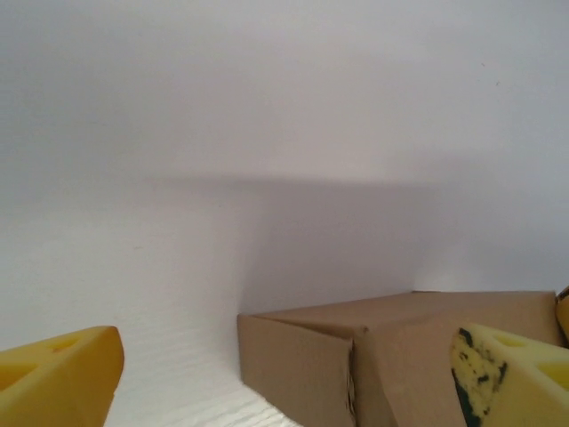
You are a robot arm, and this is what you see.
> The box at 391,351 within 0.1 metres of the fingers' ends?
Yes.
